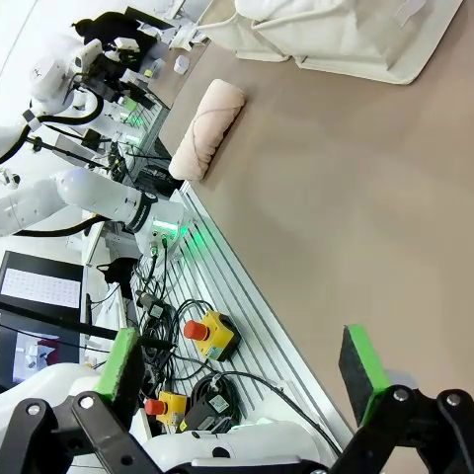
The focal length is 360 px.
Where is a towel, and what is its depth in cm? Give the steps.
Location: (207, 128)
Opposite edges: (189, 123), (221, 141)
Size in the image = √((221 - 189)² + (141 - 123)²) = 37 px
Physical size ≈ 7.5 cm
Depth = focal length · physical size / size in the image = 360 · 7.5 / 37 = 73.0 cm
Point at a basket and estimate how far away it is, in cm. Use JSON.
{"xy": [346, 35], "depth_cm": 34.3}
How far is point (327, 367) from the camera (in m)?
0.354
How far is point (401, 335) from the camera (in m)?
0.300
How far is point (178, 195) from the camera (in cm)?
118.7
